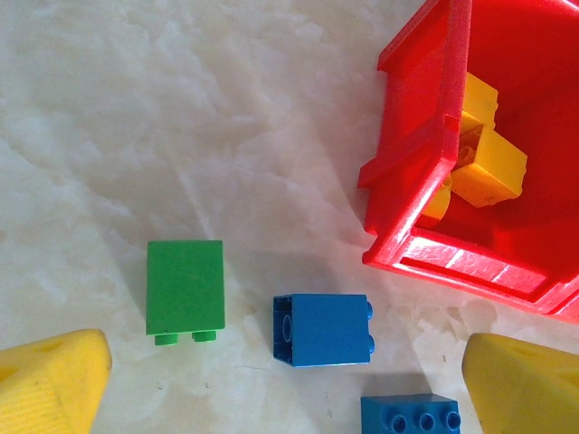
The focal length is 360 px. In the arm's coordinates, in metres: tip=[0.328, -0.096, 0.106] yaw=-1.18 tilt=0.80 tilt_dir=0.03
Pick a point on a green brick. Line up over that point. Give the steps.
Green brick: at (185, 287)
Spot straight below the gripper: (222, 335)
Gap right in the image ≈ -0.022 m
Gap up in the image ≈ 0.020 m
Image right, in the arm's axes = (cos(yaw), sin(yaw)) = (cos(-1.18), sin(-1.18)) = (0.381, -0.925)
Image up, in the arm's axes = (-sin(yaw), cos(yaw)) = (0.925, 0.381)
Move = gap right × image right + gap up × image up = -0.022 × (0.381, -0.925) + 0.020 × (0.925, 0.381) = (0.010, 0.028) m
New position = tip + move = (0.328, -0.096) + (0.010, 0.028) = (0.338, -0.068) m
Length of the move = √(0.010² + 0.028²) = 0.030 m
Lined up already (within 0.02 m)? 0.030 ≥ 0.02, so no
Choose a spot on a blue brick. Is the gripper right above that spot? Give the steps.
Blue brick: at (323, 328)
Spot straight below the gripper: (222, 335)
Gap right in the image ≈ 0.041 m
Gap up in the image ≈ 0.004 m
Image right, in the arm's axes = (cos(yaw), sin(yaw)) = (cos(-1.18), sin(-1.18)) = (0.381, -0.925)
Image up, in the arm's axes = (-sin(yaw), cos(yaw)) = (0.925, 0.381)
Move = gap right × image right + gap up × image up = 0.041 × (0.381, -0.925) + 0.004 × (0.925, 0.381) = (0.019, -0.036) m
New position = tip + move = (0.328, -0.096) + (0.019, -0.036) = (0.347, -0.132) m
Length of the move = √(0.019² + (-0.036)²) = 0.041 m
Lined up (within 0.02 m)? 0.041 ≥ 0.02, so no
